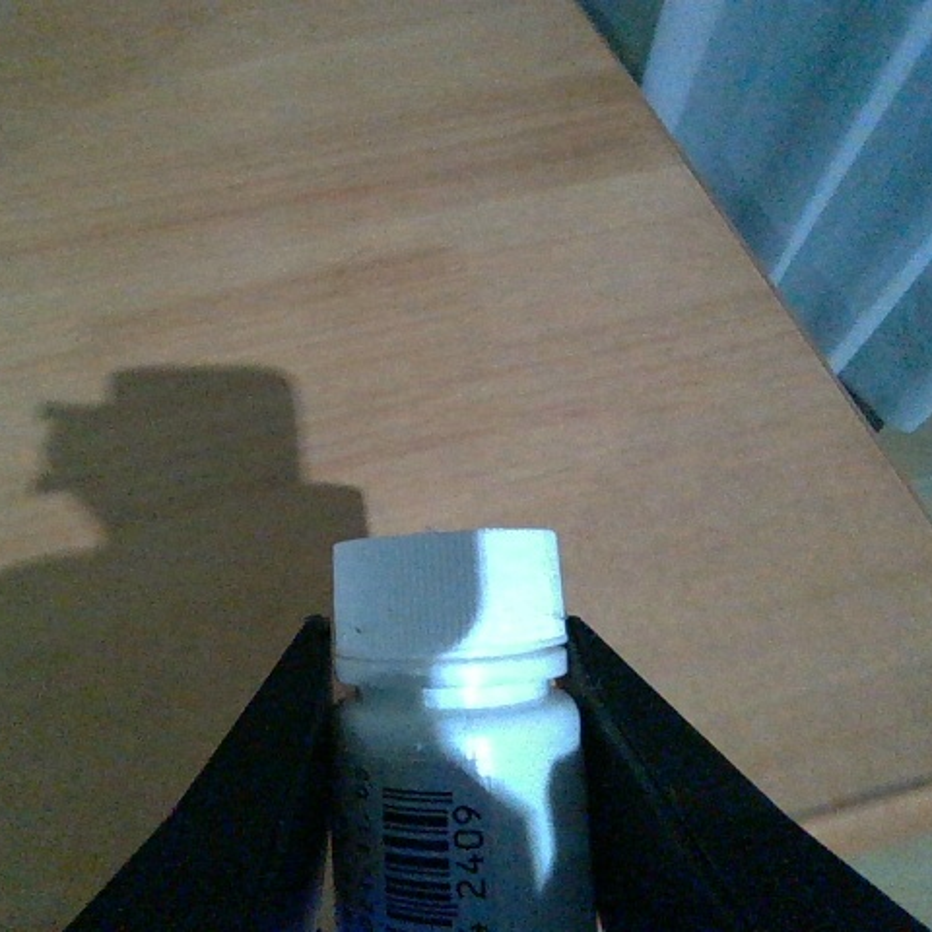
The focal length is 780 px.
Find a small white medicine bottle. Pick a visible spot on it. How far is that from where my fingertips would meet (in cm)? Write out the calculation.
Where the fingertips would meet: pixel (439, 648), depth ≈ 10.0 cm
Small white medicine bottle: pixel (459, 806), depth ≈ 7.3 cm
Ahead = object depth - fingertip depth = 7.3 - 10.0 = -2.7 cm
Right of the fingertips ≈ 0.0 cm
Down from the fingertips ≈ 0.9 cm
Total distance = √(ahead² + right² + down²) = √((-2.7)² + 0.0² + 0.9²) = 2.8 cm
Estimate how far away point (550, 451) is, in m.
0.204
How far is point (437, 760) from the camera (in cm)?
7.4
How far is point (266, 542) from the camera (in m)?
0.191
